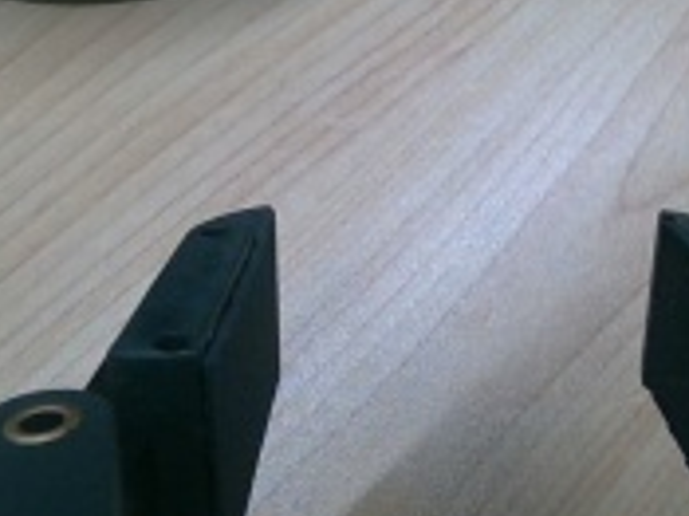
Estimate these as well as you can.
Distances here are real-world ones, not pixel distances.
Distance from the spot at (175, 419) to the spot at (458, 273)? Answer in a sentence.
Between the spot at (458, 273) and the spot at (175, 419), the distance is 7.9 cm.
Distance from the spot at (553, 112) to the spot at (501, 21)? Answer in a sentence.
Between the spot at (501, 21) and the spot at (553, 112), the distance is 2.6 cm.
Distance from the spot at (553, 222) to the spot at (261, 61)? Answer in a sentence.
Between the spot at (261, 61) and the spot at (553, 222), the distance is 7.0 cm.
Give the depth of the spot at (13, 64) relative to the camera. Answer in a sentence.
The spot at (13, 64) has a depth from the camera of 18.6 cm.
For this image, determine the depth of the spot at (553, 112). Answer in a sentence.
From where the picture was taken, the spot at (553, 112) is about 15.8 cm away.
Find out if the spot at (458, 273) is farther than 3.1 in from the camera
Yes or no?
yes
